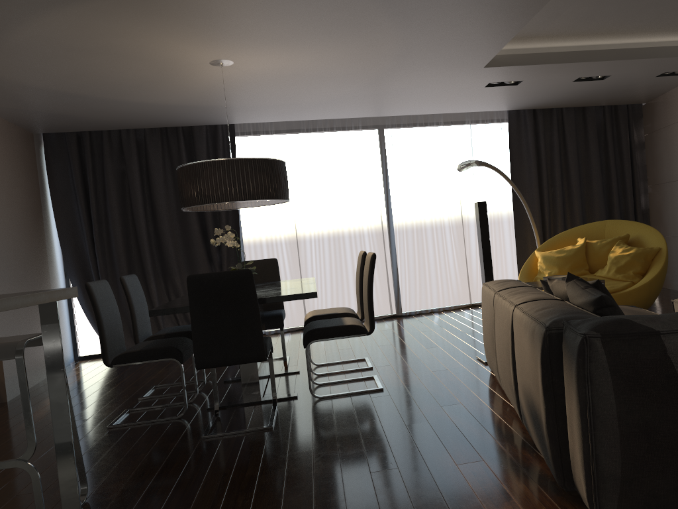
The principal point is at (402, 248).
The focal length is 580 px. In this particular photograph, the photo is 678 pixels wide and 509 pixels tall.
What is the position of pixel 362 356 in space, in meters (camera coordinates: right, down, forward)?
(-0.37, 0.98, 5.29)

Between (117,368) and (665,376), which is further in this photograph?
(117,368)

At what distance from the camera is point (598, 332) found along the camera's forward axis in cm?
199

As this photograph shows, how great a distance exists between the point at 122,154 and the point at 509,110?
15.5 feet

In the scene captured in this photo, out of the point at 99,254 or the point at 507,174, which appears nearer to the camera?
the point at 99,254

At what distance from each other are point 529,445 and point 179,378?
138 inches

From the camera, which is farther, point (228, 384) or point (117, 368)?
point (117, 368)

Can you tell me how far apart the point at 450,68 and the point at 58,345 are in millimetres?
3959

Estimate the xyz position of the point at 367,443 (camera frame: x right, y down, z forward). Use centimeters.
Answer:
(-19, 102, 306)

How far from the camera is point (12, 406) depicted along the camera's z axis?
4702mm

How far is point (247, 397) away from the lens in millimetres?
4056

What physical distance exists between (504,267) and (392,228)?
64.9 inches

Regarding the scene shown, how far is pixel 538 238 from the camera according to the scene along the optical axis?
693 cm

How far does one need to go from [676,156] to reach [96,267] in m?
6.93

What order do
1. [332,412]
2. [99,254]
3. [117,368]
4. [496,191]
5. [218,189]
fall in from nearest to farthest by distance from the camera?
[332,412] < [218,189] < [117,368] < [99,254] < [496,191]

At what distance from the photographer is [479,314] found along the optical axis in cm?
713

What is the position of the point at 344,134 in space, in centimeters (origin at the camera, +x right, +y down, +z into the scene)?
(-74, -145, 741)

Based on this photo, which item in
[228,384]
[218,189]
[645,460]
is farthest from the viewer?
[228,384]

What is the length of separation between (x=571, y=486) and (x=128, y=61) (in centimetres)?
397

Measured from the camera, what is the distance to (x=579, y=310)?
8.22 ft

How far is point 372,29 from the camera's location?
402 cm

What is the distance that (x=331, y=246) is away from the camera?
730 cm

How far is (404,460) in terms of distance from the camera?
9.16 ft
